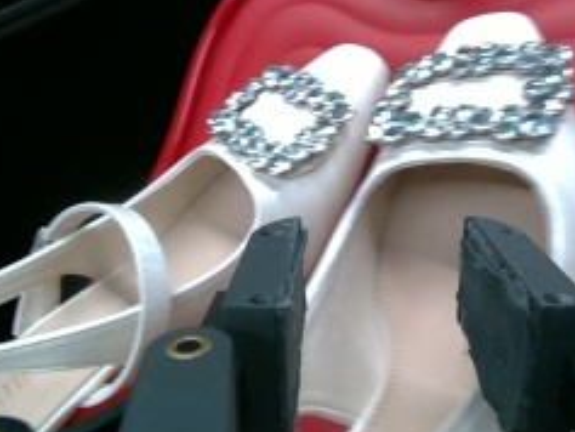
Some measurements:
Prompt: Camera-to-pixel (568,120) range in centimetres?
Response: Looks like 13.9 cm.

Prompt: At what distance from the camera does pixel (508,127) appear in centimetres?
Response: Around 13.9 cm.

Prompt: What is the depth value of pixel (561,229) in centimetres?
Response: Looks like 10.4 cm.

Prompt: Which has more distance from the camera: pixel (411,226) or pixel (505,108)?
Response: Pixel (411,226).

